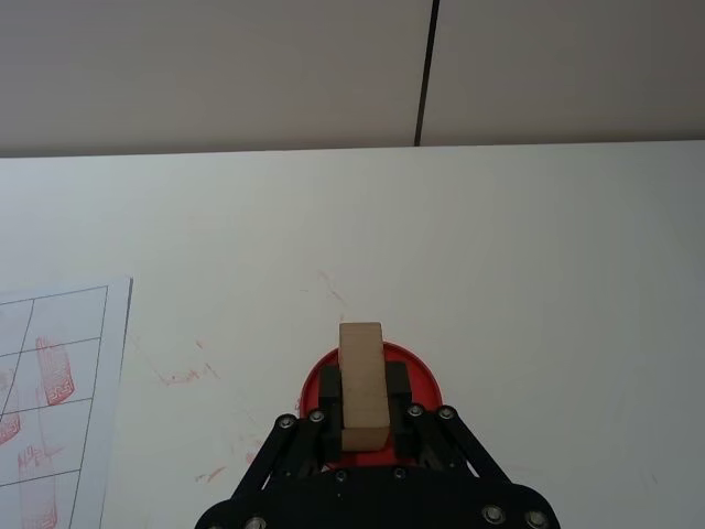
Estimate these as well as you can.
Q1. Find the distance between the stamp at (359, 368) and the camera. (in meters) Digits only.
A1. 0.169

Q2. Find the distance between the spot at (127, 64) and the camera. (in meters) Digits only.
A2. 0.276

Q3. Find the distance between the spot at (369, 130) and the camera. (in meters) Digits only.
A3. 0.317

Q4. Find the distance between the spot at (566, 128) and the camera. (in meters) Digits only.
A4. 0.321

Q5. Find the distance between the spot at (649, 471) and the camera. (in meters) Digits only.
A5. 0.196

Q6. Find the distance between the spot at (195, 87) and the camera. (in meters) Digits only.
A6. 0.290

